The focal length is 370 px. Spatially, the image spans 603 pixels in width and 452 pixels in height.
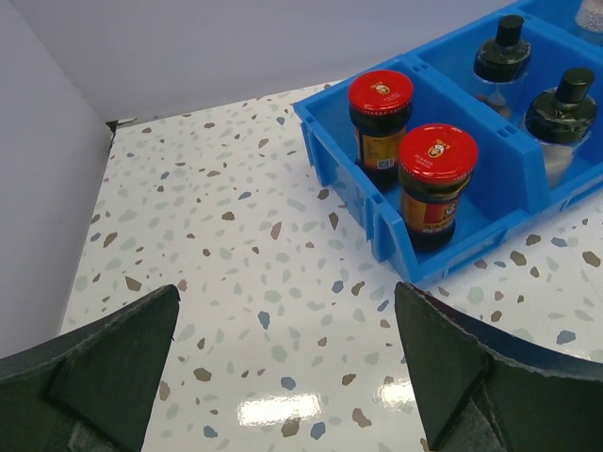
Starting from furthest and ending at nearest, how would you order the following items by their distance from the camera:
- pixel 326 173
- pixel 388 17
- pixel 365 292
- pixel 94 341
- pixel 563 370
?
pixel 388 17
pixel 326 173
pixel 365 292
pixel 94 341
pixel 563 370

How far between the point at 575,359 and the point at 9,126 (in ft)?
1.977

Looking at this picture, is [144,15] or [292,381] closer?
[292,381]

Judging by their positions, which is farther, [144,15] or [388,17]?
[388,17]

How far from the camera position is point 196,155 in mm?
575

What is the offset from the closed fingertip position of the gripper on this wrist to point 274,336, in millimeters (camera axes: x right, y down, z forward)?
(-27, 91, 244)

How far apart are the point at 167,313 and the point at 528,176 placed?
0.340 meters

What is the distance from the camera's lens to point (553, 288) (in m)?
0.371

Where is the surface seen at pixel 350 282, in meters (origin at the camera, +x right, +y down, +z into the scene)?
(0.049, 0.060, 0.412)

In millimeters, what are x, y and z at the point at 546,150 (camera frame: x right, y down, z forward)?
(243, -80, 369)

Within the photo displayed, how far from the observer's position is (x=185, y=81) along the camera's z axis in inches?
24.99

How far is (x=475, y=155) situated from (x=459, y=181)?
2.5 centimetres

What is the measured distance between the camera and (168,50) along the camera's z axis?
586 mm

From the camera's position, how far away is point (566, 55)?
40.8 cm

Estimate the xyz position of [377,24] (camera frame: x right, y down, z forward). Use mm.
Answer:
(112, -329, 585)

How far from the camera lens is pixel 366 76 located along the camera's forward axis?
0.391 metres

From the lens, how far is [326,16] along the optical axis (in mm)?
567

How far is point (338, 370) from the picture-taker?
36.2 centimetres

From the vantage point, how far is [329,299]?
0.405 m

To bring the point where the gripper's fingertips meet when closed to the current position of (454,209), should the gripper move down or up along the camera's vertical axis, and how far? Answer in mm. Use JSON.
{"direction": "up", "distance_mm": 43}

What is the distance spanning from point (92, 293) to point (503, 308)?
1.575ft

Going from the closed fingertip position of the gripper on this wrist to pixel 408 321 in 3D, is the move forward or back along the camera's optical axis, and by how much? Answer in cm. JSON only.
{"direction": "back", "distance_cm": 1.9}

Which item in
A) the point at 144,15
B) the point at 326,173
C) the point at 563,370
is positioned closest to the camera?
the point at 563,370

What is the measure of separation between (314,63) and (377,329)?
0.469 meters

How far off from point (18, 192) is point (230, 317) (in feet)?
1.036

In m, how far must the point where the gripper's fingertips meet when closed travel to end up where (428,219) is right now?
0.246

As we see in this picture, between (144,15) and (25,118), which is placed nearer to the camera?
(25,118)
